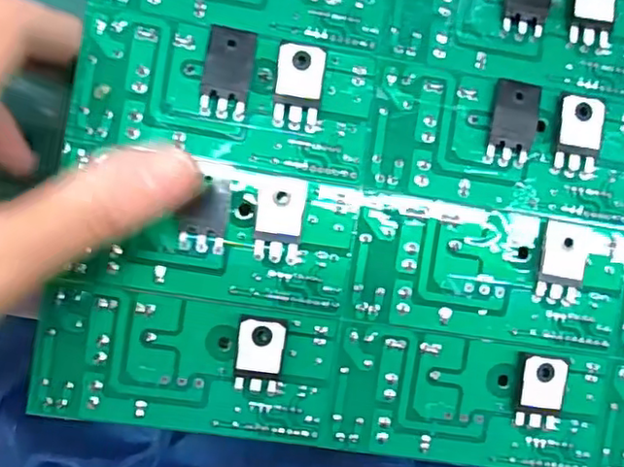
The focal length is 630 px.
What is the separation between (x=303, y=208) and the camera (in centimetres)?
20.4

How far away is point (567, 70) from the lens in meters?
0.219

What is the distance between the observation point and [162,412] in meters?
0.205

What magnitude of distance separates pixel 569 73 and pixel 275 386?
0.147 meters

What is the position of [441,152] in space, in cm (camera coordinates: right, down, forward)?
(4.4, -2.7, 21.3)

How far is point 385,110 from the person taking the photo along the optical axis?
8.41 inches

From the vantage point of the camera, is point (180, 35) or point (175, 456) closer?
point (180, 35)

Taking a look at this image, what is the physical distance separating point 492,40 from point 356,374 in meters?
0.123

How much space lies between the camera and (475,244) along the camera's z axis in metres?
0.211

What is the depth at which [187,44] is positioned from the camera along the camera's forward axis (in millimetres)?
212

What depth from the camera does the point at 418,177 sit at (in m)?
0.212

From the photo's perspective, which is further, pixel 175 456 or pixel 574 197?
pixel 175 456

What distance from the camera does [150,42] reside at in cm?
21.1

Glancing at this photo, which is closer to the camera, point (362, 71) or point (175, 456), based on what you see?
point (362, 71)

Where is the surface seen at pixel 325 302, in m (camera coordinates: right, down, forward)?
(0.005, 0.023, 0.208)

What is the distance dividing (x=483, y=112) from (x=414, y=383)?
0.095 m

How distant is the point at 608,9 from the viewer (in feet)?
0.712

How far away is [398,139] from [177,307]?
0.300 ft

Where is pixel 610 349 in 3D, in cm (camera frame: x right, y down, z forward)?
(10.3, 4.0, 21.2)

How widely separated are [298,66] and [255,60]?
0.050ft

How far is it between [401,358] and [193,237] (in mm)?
79
